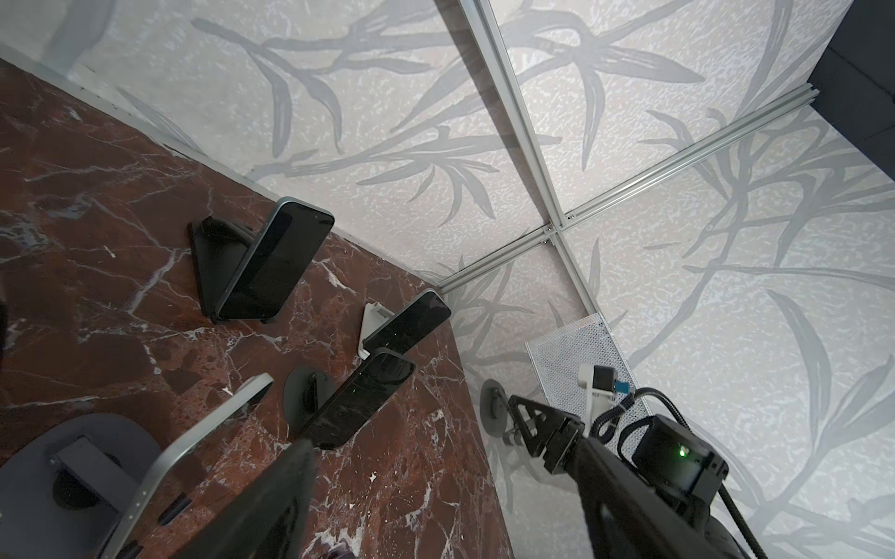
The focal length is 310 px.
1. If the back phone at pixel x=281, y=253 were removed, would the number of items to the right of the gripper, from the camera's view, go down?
no
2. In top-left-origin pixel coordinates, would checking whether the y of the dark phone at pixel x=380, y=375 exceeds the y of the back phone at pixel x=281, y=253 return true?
yes
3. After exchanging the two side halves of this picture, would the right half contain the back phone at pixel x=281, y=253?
yes
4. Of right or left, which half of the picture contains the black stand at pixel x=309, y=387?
left
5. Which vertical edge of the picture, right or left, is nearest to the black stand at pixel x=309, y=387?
left
